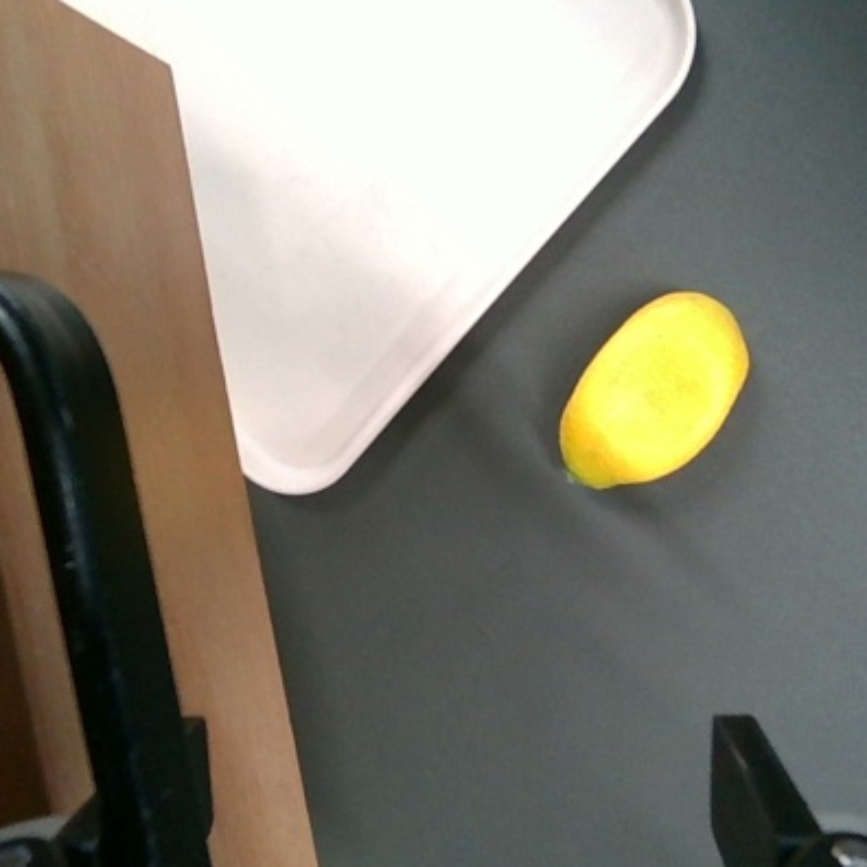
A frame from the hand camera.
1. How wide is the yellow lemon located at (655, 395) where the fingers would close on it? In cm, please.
5.3 centimeters
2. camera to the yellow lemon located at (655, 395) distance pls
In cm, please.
31.2 centimeters
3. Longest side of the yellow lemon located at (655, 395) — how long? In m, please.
0.086 meters
